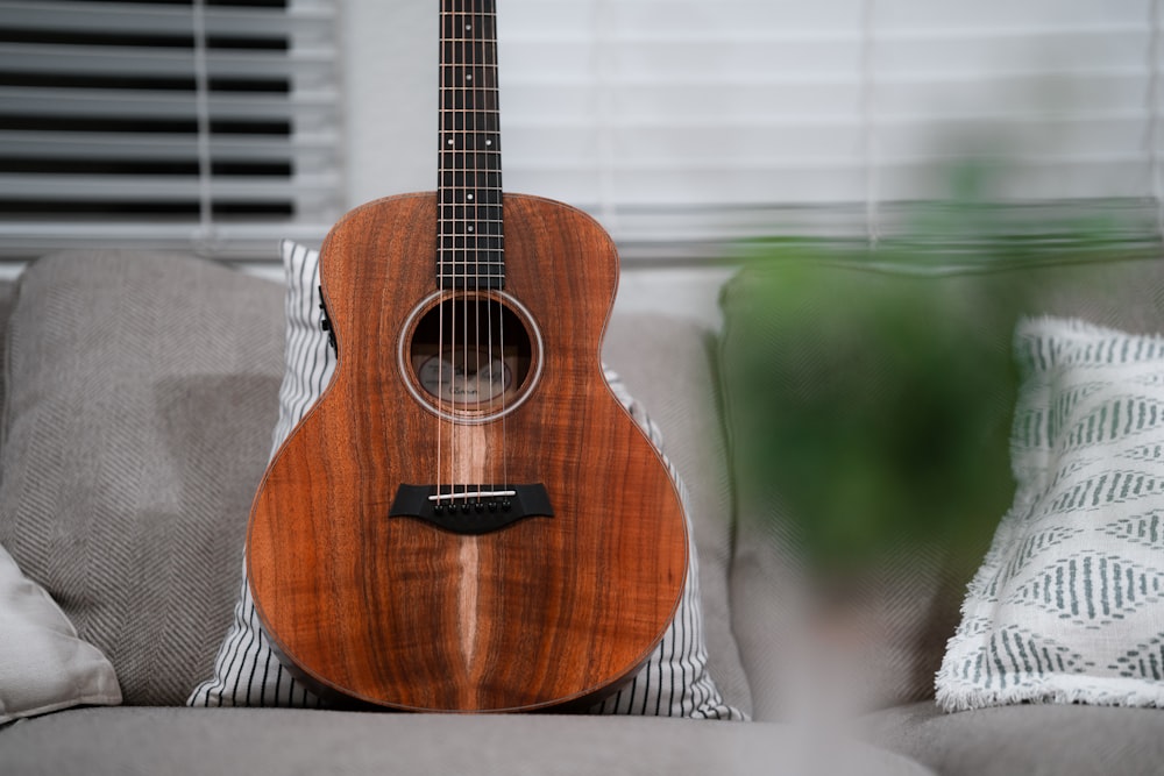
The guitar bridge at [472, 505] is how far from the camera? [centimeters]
~107.8 centimeters
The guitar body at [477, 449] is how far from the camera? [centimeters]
~108.8 centimeters
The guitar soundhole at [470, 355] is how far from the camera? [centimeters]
~111.9 centimeters
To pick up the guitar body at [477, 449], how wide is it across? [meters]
~0.340 meters
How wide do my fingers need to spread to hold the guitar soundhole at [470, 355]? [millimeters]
~112 millimeters
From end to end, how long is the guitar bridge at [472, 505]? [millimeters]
~136 millimeters
